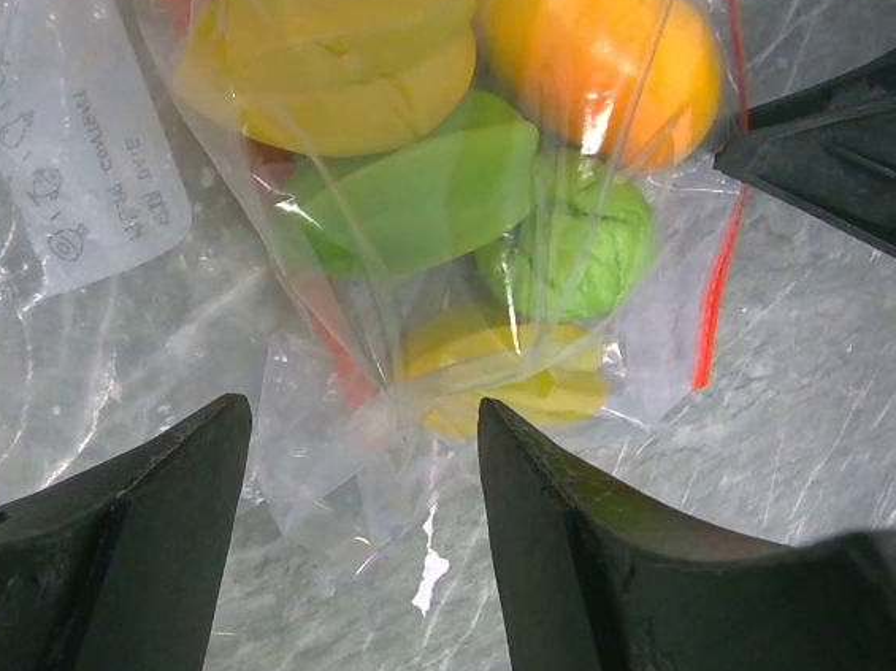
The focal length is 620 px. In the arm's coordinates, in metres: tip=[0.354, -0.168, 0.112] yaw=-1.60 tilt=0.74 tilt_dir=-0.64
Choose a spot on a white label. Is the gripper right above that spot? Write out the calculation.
White label: at (24, 26)
Where the gripper would land: (269, 316)
Offset right in the image ≈ -0.068 m
Offset up in the image ≈ 0.098 m
Image right, in the arm's axes = (cos(yaw), sin(yaw)) = (cos(-1.60), sin(-1.60)) = (-0.029, -1.000)
Image up, in the arm's axes = (-sin(yaw), cos(yaw)) = (1.000, -0.029)
Move = offset right × image right + offset up × image up = -0.068 × (-0.029, -1.000) + 0.098 × (1.000, -0.029) = (0.100, 0.065) m
New position = tip + move = (0.354, -0.168) + (0.100, 0.065) = (0.454, -0.103) m
Distance to move = √(0.100² + 0.065²) = 0.119 m
Lined up (within 0.02 m)? 0.119 ≥ 0.02, so no
